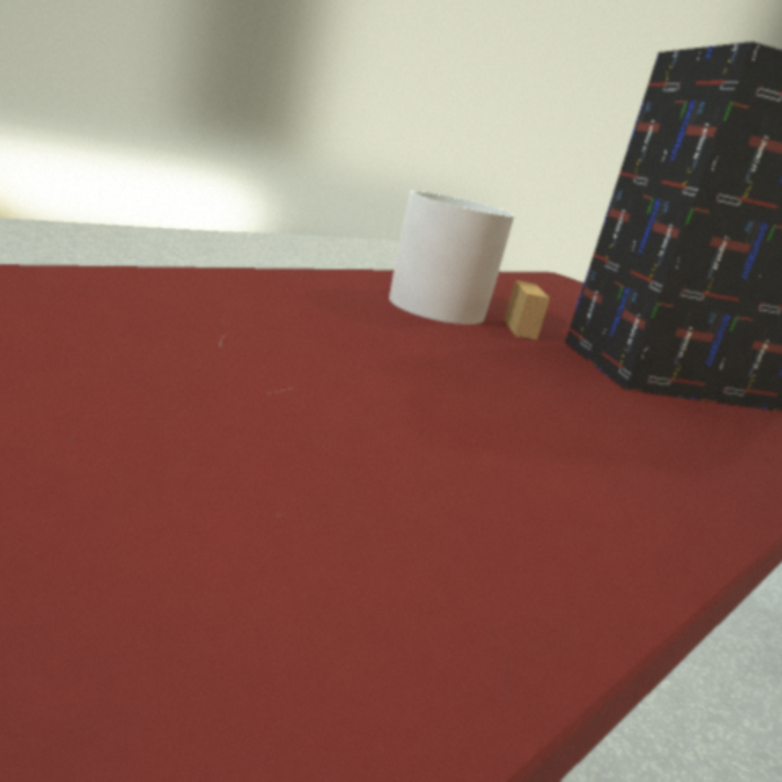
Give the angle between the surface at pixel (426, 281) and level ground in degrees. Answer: 88 degrees
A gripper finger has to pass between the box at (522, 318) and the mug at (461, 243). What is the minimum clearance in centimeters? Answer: 2.0 cm
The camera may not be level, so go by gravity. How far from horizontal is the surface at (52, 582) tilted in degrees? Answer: 0 degrees
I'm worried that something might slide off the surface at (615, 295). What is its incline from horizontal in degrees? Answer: 90 degrees
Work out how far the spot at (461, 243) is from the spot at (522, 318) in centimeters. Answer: 9.0 cm
